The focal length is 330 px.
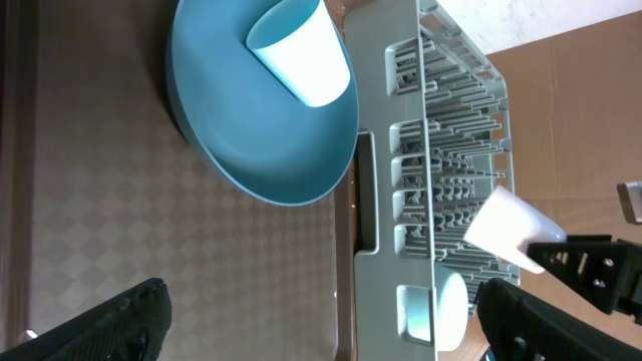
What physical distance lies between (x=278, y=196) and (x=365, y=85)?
209 mm

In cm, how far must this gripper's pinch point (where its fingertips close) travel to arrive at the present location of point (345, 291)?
30.7

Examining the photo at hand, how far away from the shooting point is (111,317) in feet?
0.238

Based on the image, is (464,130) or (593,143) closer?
(464,130)

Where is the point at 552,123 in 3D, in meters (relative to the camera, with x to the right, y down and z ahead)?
(0.579, -0.145, 0.818)

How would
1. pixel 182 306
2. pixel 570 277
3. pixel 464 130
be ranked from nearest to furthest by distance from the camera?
pixel 182 306
pixel 570 277
pixel 464 130

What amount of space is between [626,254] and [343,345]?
0.288 metres

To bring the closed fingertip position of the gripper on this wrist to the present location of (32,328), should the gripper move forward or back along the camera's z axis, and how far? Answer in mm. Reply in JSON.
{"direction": "forward", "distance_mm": 83}

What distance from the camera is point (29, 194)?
0.180m

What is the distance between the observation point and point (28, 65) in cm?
18.3

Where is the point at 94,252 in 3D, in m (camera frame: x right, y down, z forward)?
(-0.144, 0.045, 0.202)

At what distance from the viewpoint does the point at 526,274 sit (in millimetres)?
843

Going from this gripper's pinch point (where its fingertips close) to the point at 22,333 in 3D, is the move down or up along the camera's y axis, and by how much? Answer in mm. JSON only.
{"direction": "down", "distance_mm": 48}

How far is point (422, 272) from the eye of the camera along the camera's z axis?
1.182ft

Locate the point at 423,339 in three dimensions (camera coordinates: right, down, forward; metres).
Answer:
(0.113, 0.179, 0.366)

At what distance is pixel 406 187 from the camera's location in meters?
0.380

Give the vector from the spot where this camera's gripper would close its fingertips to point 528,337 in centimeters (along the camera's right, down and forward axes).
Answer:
(4.7, 0.2, -2.2)

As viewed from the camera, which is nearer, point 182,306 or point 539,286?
point 182,306

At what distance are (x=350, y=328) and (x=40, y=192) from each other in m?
0.320

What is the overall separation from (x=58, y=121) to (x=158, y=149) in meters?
0.060

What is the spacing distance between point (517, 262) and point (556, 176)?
0.603 m

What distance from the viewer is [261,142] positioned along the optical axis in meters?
0.306

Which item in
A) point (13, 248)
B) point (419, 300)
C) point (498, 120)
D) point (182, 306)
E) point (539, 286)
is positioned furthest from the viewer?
point (539, 286)

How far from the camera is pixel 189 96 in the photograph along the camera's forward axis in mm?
252

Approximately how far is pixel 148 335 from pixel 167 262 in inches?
6.46

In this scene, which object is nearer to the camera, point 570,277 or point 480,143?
point 570,277

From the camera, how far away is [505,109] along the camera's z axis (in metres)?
0.740
